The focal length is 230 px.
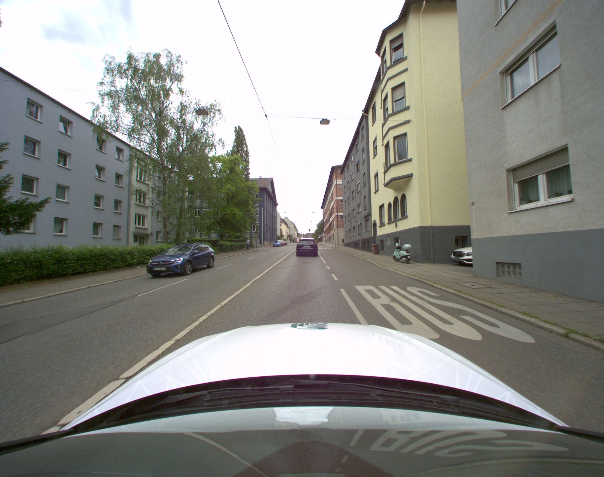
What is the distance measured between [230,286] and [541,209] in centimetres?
931

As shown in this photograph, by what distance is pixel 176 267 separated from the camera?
10339mm

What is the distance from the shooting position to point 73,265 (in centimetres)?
1006

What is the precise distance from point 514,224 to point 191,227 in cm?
2116

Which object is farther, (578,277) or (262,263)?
(262,263)

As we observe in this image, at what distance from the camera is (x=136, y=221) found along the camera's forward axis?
2620 centimetres

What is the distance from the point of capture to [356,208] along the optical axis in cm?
3012

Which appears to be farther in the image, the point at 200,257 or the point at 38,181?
the point at 38,181

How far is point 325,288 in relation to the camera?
272 inches

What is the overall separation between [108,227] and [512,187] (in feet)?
99.4

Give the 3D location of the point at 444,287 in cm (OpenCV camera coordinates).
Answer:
(423, 153, 689)

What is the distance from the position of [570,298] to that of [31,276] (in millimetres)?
17210

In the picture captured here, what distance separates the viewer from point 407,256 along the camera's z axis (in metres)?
12.6

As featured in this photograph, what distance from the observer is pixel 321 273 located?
9956 mm

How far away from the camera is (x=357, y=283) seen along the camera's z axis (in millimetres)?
7954

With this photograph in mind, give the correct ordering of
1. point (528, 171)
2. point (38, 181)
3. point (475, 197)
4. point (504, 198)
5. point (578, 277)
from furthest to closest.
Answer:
point (38, 181)
point (475, 197)
point (504, 198)
point (528, 171)
point (578, 277)

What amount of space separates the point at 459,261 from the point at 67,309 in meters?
15.0

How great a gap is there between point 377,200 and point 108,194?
2641cm

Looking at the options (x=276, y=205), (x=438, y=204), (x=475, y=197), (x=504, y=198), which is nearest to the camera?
(x=504, y=198)

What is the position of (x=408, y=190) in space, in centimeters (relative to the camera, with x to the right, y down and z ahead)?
(654, -295, 1442)

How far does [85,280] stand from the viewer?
376 inches

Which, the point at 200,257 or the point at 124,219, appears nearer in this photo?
the point at 200,257

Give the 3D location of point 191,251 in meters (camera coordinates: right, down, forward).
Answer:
(-5.66, 0.70, 11.18)
